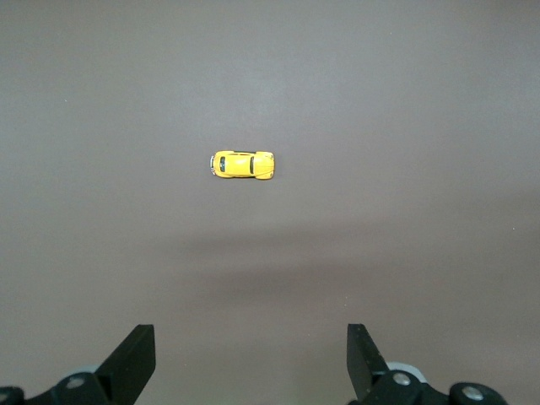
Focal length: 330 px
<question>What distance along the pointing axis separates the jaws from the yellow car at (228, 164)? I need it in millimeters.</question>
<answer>To be level with the yellow car at (228, 164), the gripper must still advance 399 mm.</answer>
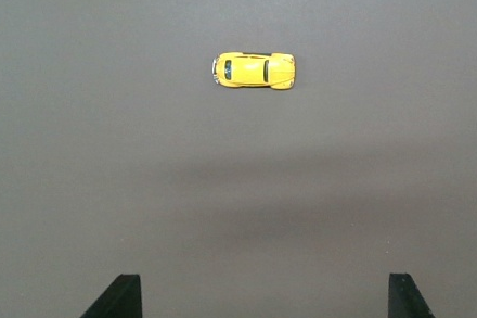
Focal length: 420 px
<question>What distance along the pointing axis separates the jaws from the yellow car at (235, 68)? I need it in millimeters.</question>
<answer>To be level with the yellow car at (235, 68), the gripper must still advance 397 mm.</answer>
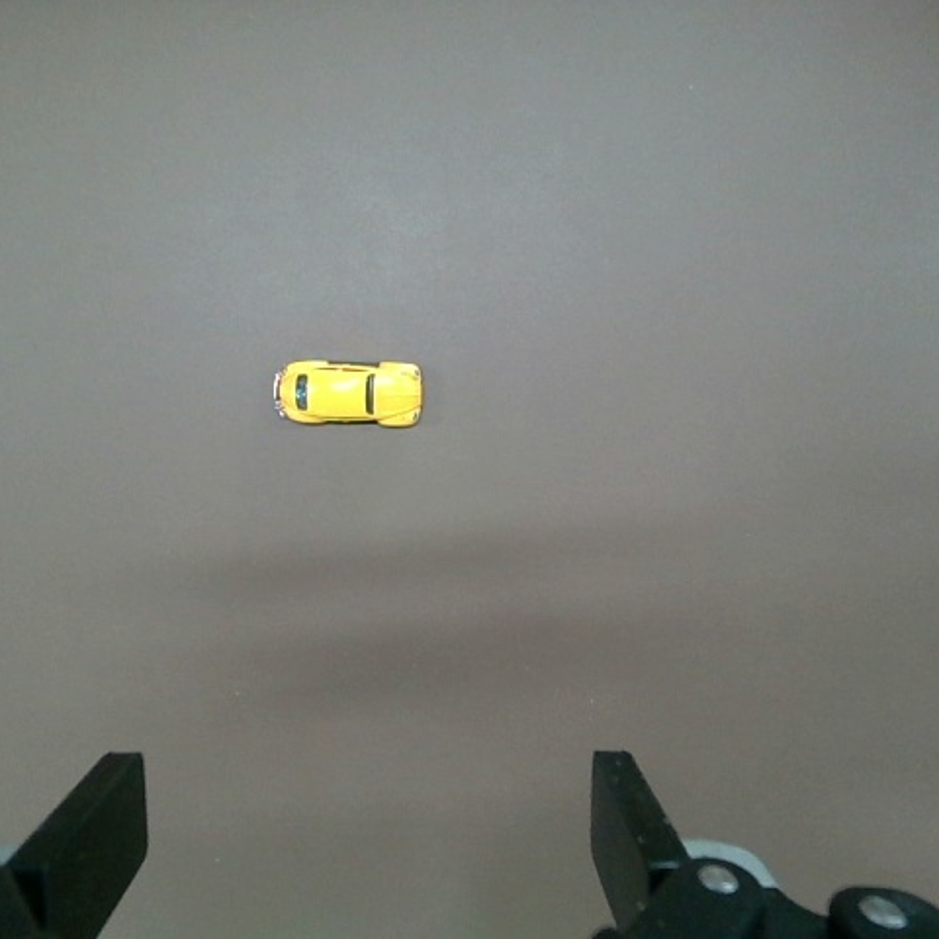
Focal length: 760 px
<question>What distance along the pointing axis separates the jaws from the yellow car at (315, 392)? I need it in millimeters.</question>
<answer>To be level with the yellow car at (315, 392), the gripper must still advance 398 mm.</answer>
